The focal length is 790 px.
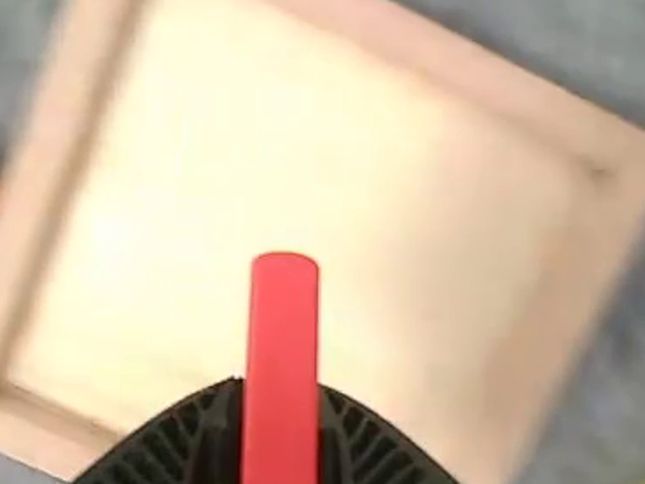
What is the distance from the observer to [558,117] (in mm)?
172

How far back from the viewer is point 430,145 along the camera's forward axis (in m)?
0.178

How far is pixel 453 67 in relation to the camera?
0.562 feet

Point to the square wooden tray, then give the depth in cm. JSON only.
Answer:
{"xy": [315, 159], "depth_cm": 18.0}

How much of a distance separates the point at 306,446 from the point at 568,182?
9.9cm

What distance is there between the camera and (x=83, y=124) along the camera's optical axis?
6.93 inches

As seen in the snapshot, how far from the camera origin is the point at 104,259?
189mm

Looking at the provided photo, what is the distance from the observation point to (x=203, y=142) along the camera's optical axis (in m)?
0.182

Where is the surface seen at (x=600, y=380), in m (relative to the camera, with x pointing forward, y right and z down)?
(0.187, 0.065, 0.033)

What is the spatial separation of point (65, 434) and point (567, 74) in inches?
5.59

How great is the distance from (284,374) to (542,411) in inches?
3.95

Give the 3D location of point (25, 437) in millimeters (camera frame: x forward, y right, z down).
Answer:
(188, -71, 47)

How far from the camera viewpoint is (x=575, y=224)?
0.582ft

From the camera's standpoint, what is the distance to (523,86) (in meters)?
0.171
